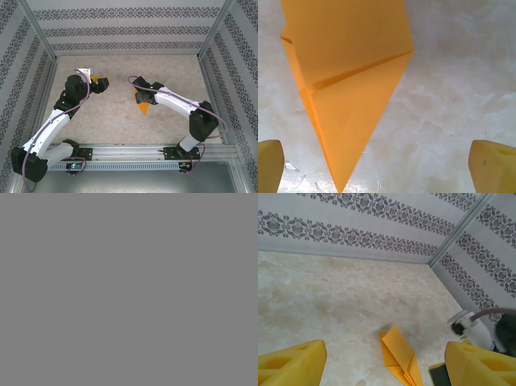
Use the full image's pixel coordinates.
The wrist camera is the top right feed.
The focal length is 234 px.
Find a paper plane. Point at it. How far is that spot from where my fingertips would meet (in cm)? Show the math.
Where the fingertips would meet: at (377, 152), depth: about 9.3 cm
Paper plane: at (343, 38), depth: about 17.2 cm
Forward = object depth - fingertip depth = 17.2 - 9.3 = 7.9 cm
Right of the fingertips: about -2.4 cm
Down from the fingertips: about -5.4 cm
Total distance = sqrt(forward^2 + right^2 + down^2) = sqrt(7.9^2 + (-2.4)^2 + (-5.4)^2) = 9.9 cm
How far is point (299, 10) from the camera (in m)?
0.153
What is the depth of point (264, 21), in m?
0.185
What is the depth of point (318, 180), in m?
0.192
